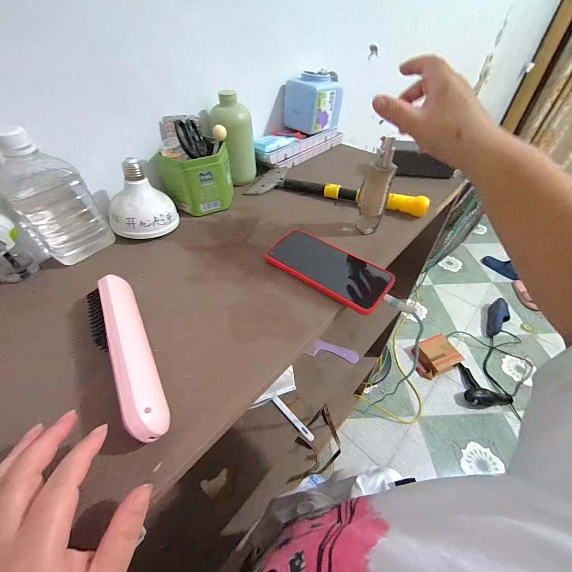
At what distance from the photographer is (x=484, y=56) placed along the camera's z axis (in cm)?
148.4

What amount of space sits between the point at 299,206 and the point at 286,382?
348 millimetres

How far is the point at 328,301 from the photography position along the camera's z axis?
33.6cm

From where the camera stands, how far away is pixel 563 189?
225 millimetres

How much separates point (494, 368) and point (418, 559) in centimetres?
179.9

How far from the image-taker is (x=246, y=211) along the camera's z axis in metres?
0.470

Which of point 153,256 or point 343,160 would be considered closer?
point 153,256

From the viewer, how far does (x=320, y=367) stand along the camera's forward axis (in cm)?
65.4

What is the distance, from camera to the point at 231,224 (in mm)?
444

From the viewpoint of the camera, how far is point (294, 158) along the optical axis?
573mm

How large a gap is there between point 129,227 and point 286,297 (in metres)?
0.252

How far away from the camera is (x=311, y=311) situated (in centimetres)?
32.8

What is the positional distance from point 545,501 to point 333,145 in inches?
26.83

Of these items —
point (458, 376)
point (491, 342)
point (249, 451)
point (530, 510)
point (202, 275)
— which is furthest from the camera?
point (491, 342)

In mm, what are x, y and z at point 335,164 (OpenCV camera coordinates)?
(106, -261, 588)

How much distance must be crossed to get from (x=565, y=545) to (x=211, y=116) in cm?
58.3

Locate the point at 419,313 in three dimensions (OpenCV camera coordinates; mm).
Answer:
(878, 178, 1800)

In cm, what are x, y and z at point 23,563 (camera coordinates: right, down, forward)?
(-14.1, 14.9, 14.7)

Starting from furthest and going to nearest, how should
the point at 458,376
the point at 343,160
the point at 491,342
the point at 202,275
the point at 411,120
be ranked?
1. the point at 491,342
2. the point at 458,376
3. the point at 343,160
4. the point at 202,275
5. the point at 411,120

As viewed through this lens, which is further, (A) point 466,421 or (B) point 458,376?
(B) point 458,376

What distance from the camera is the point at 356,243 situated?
416mm

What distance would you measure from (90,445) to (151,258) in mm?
256

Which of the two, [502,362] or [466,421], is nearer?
[466,421]
